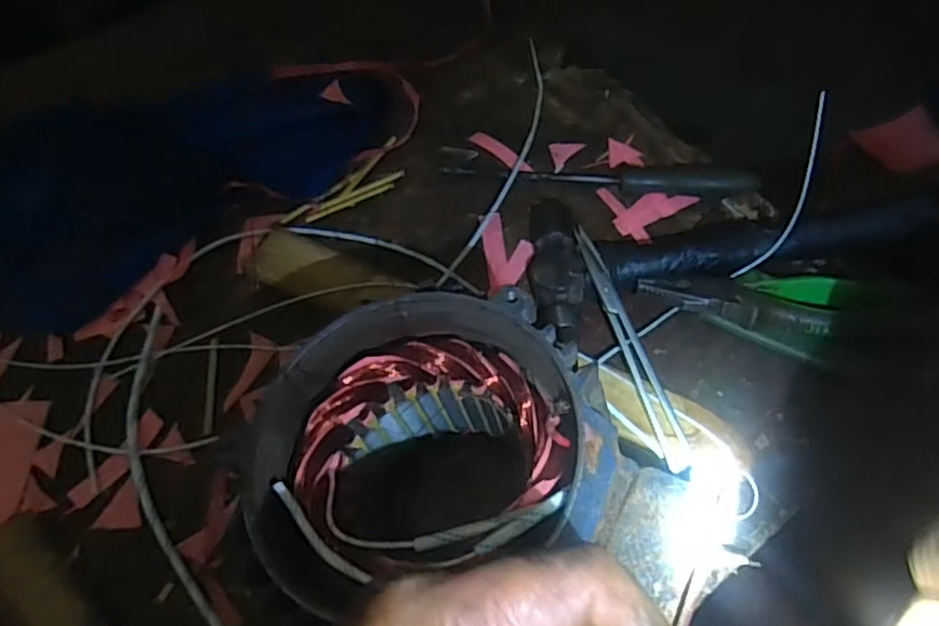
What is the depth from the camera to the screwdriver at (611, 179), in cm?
52.9
